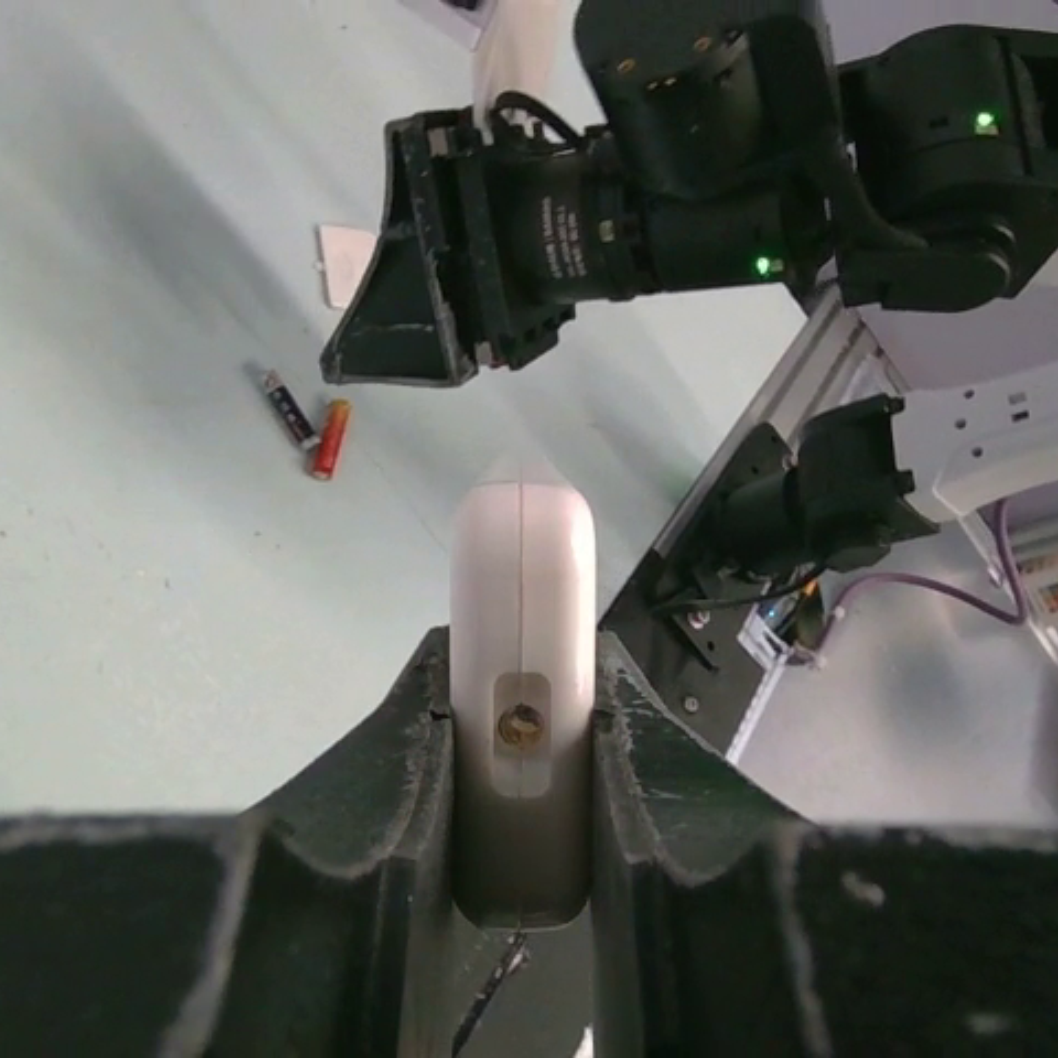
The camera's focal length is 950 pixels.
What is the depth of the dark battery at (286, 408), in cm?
45.9
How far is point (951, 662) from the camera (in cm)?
78.0
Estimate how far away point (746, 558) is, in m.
0.61
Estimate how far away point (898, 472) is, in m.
0.52
